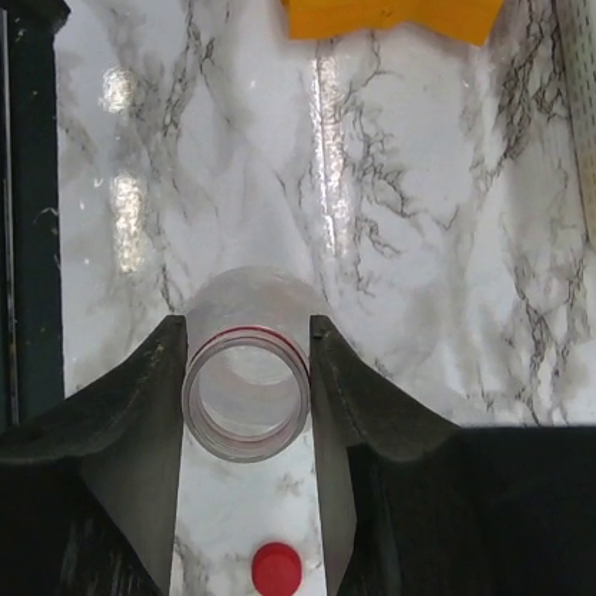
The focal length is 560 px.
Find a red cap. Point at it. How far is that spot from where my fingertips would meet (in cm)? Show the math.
Where the fingertips would meet: at (250, 329), depth ~ 14.9 cm
Red cap: at (274, 568), depth ~ 34.7 cm
Forward = object depth - fingertip depth = 34.7 - 14.9 = 19.8 cm
Right of the fingertips ~ 0.7 cm
Down from the fingertips ~ 17.5 cm
Total distance = sqrt(forward**2 + right**2 + down**2) = sqrt(19.8**2 + 0.7**2 + 17.5**2) = 26.4 cm
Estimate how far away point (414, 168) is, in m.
0.364
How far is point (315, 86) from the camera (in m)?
0.366
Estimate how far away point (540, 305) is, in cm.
36.2
